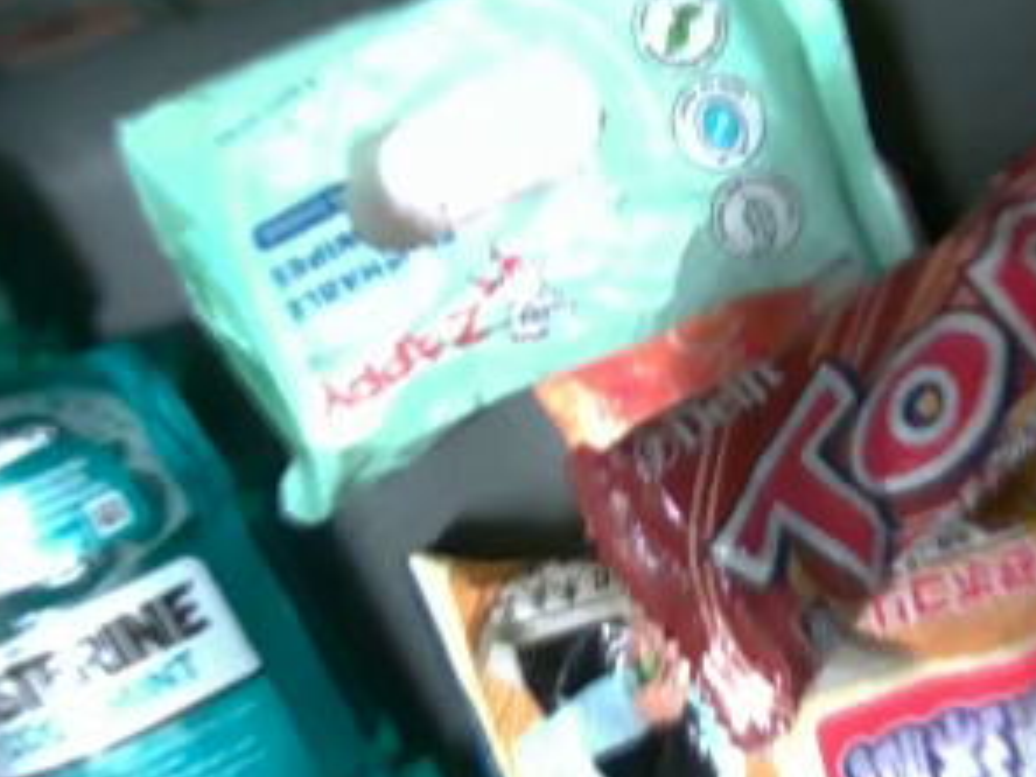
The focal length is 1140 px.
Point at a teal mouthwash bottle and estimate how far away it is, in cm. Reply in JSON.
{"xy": [40, 558], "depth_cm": 19.2}
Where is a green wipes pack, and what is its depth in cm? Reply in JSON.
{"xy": [551, 162], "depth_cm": 17.8}
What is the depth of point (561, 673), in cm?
19.8
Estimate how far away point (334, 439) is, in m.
0.192
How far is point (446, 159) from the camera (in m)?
0.180
